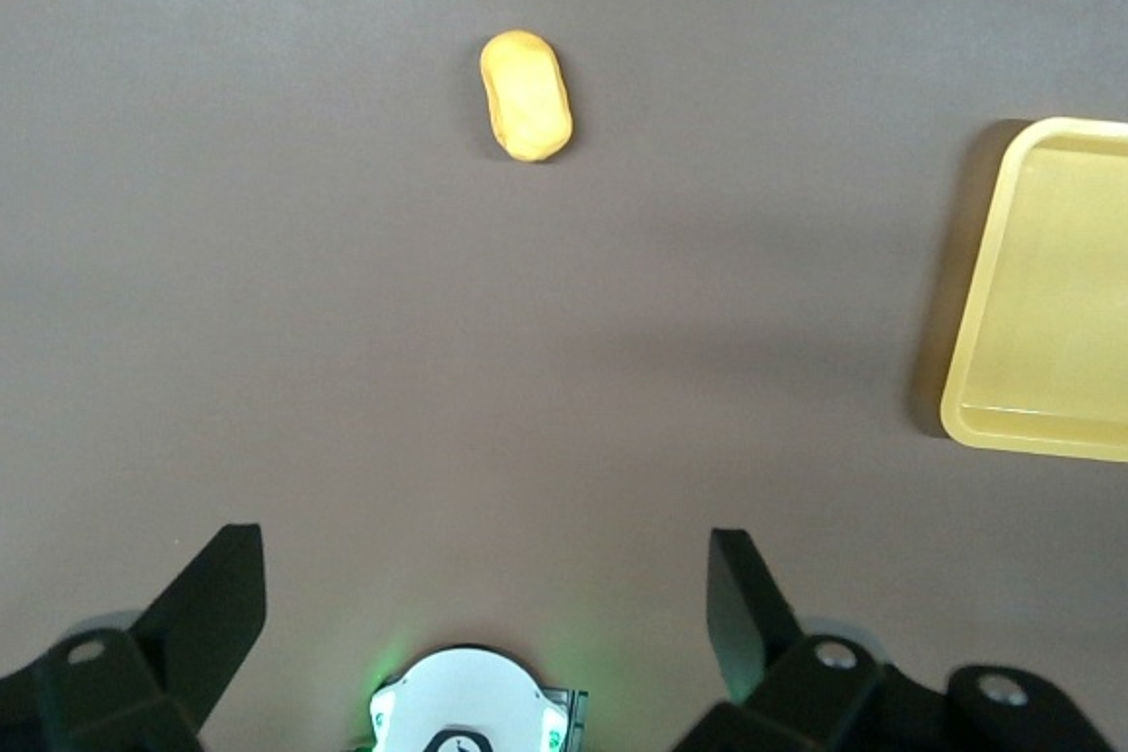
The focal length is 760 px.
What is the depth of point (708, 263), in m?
0.599
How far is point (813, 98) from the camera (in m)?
0.563
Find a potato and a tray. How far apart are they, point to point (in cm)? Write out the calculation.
Potato: pixel (528, 96), depth ~ 52.4 cm
Tray: pixel (1052, 297), depth ~ 58.5 cm
Gap in the image plane ~ 43.2 cm
Depth gap = 58.5 - 52.4 = 6.1 cm
Straight-line distance = sqrt(gap in the image plane**2 + depth gap**2) = sqrt(43.2**2 + 6.1**2) = 43.6 cm
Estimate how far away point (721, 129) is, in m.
0.573
